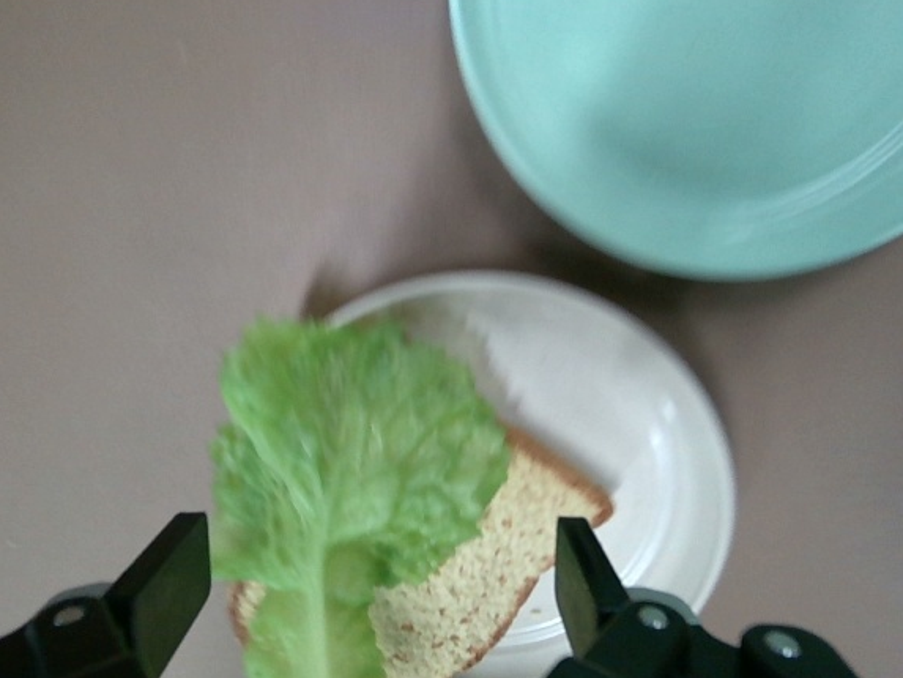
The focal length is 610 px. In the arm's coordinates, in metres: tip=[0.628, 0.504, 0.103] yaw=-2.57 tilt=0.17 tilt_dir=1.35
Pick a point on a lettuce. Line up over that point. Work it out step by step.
Lettuce: pixel (345, 481)
Where the gripper would land: (420, 426)
Error right in the picture ~ -0.026 m
Error up in the picture ~ -0.016 m
Picture right, in the arm's axes = (cos(yaw), sin(yaw)) = (cos(-2.57), sin(-2.57)) = (-0.841, -0.541)
Picture up, in the arm's axes = (-sin(yaw), cos(yaw)) = (0.541, -0.841)
Move = error right * picture right + error up * picture up = -0.026 * (-0.841, -0.541) + (-0.016) * (0.541, -0.841) = (0.013, 0.028) m
Goal = tip + move = (0.628, 0.504) + (0.013, 0.028) = (0.641, 0.532) m
Length of the move = sqrt(0.013**2 + 0.028**2) = 0.031 m
Already lined up (within 0.02 m)? 0.031 >= 0.02, so no
